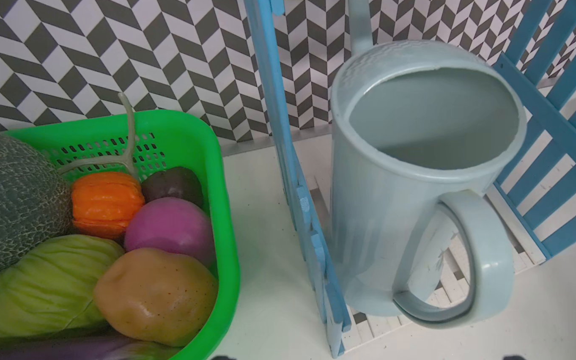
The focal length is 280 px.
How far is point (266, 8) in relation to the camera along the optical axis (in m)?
0.123

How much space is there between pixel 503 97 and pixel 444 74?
34 millimetres

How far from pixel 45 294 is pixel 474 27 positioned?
1.986 feet

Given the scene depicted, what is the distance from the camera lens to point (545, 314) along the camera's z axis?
279 millimetres

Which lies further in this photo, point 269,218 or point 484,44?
point 484,44

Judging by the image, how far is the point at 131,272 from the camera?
249 millimetres

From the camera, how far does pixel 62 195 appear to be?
29.9 centimetres

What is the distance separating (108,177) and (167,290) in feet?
0.528

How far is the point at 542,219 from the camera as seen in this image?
0.288m

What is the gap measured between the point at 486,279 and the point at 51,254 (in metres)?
0.310

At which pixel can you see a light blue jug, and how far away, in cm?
[406,193], 13.1 cm

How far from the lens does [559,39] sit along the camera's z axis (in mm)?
238

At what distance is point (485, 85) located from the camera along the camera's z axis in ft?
0.482

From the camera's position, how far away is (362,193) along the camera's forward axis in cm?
14.7

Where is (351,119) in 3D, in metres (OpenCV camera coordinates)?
(0.035, -0.030, 0.149)

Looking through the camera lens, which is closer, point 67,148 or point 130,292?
point 130,292

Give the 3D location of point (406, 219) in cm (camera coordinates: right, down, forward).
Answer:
(6.4, 2.0, 14.3)

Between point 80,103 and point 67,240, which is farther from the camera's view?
point 80,103
